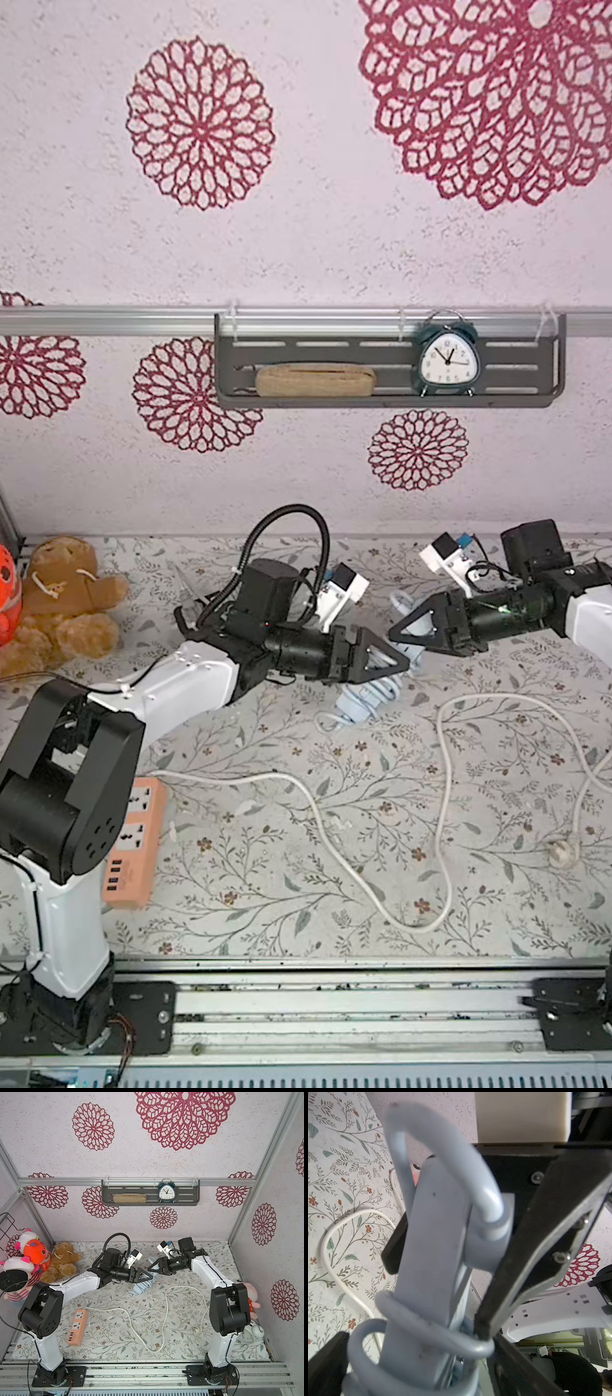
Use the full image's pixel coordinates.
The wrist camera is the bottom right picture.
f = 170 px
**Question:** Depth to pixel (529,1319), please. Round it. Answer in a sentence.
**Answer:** The distance between the lens and pixel (529,1319) is 16 in.

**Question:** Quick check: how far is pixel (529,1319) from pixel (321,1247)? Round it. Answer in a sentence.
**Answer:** A string stretched from pixel (529,1319) to pixel (321,1247) would measure 17 in.

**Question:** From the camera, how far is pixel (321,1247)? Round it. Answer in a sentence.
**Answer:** Pixel (321,1247) sits 8 in from the camera.

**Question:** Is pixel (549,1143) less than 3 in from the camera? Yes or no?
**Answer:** no

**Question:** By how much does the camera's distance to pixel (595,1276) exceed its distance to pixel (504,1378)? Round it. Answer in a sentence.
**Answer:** Behind pixel (504,1378), at a greater camera distance, sits pixel (595,1276), by 12 in.

